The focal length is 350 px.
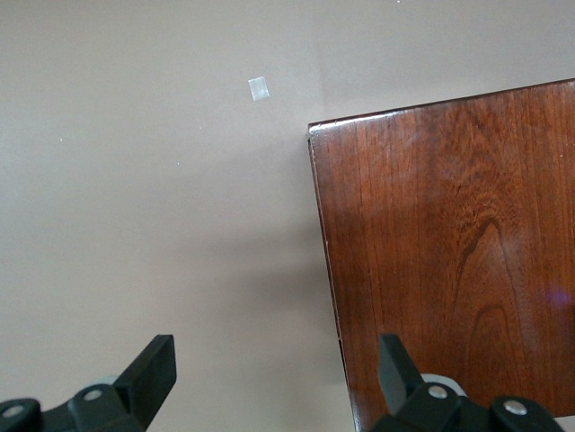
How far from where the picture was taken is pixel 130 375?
118 mm

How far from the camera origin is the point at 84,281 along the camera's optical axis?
1.847 ft

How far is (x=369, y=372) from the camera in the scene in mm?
356

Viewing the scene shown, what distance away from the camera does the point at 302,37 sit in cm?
48.8

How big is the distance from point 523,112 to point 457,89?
0.707ft

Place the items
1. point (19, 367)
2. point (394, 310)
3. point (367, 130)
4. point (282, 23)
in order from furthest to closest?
point (19, 367) → point (282, 23) → point (394, 310) → point (367, 130)

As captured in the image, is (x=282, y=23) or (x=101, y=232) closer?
(x=282, y=23)

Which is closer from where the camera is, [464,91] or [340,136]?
[340,136]

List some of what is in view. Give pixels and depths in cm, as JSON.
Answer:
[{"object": "box", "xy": [450, 253], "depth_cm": 33.2}]

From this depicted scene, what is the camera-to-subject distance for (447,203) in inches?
12.73

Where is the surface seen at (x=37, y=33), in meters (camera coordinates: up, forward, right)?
(0.265, 0.494, -0.361)

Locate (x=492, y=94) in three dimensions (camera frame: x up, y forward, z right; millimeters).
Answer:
(110, 305, 179)

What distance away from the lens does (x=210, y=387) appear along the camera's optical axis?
593 mm

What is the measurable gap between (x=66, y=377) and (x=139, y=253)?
10.43 inches

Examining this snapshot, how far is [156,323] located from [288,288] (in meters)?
0.227

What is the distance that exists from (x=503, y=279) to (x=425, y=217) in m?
0.102

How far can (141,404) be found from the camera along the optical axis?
0.399ft

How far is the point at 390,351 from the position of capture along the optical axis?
13.2 centimetres
